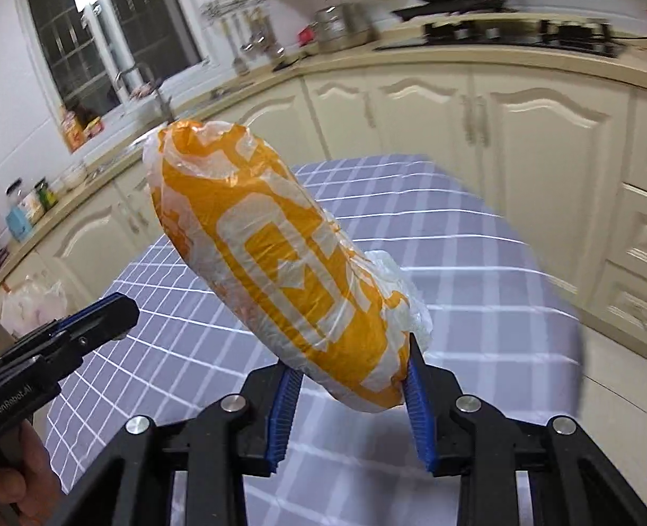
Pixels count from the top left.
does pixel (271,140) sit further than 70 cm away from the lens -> yes
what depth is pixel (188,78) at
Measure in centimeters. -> 147
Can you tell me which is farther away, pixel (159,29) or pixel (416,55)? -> pixel (159,29)
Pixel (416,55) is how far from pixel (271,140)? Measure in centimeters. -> 72
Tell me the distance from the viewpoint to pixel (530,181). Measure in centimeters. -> 69
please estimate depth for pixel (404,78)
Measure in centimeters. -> 82
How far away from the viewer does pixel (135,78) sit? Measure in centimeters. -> 134
